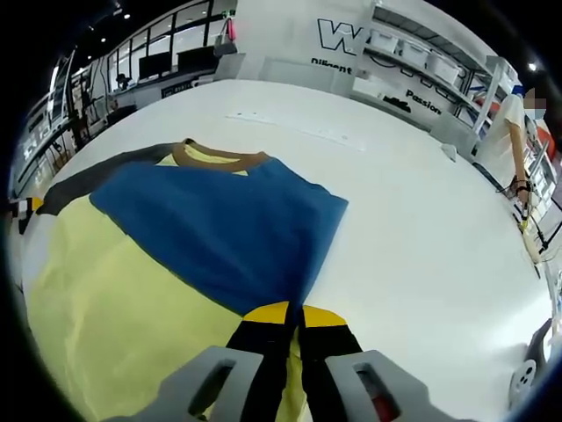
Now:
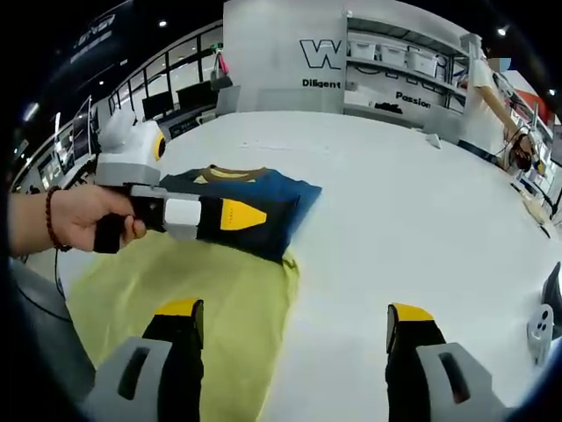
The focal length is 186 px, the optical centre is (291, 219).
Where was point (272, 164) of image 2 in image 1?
[273, 150]
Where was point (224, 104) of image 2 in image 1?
[224, 70]
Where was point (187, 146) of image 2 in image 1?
[169, 110]
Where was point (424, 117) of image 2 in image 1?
[432, 121]
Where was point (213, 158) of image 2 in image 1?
[196, 132]
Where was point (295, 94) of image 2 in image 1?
[305, 70]
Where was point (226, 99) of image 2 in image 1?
[227, 66]
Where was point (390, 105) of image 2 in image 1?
[399, 102]
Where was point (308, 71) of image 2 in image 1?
[320, 51]
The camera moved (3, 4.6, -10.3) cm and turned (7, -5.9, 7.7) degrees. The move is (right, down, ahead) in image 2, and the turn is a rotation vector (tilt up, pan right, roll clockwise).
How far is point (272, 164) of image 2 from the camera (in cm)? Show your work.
Match in image 1: (273, 150)
Lens distortion: small
Corrected for the turn = (273, 150) rotated by (-7, 5.9, -7.7) degrees = (285, 177)
Parallax in x = 285 - 272 = 13 px
Pixels from centre = 285 - 291 = -6 px
Depth = (focal length × move right - pixels from centre × move ahead) / parallax = (186 × 3 - (-6) × (-10.3)) / 13 = (558 - 61.8) / 13 = 496.2 / 13 = 38.2 cm
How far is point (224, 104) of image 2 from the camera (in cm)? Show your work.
Match in image 1: (224, 70)
Lens distortion: too large to triangulate
Depth ≈ 187.0 cm
